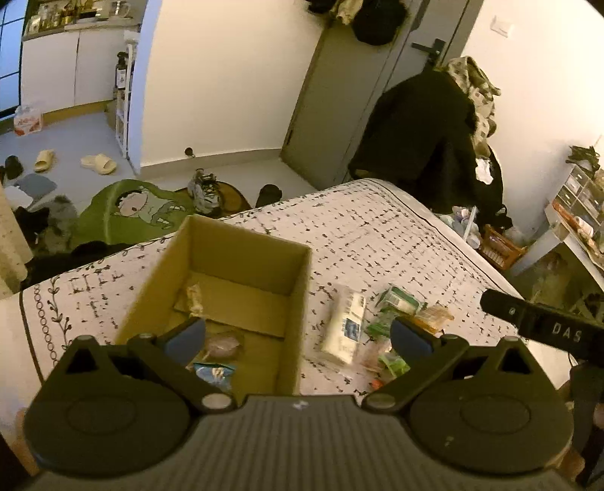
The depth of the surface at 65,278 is 27.2 cm.
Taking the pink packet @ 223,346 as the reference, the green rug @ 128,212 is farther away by 73.3 cm.
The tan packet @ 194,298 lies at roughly 31.4 cm from the camera.
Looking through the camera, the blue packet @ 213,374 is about 25.6 cm away.
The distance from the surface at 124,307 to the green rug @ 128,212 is 90.2 cm.
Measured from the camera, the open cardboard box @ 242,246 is 33.2 cm away.
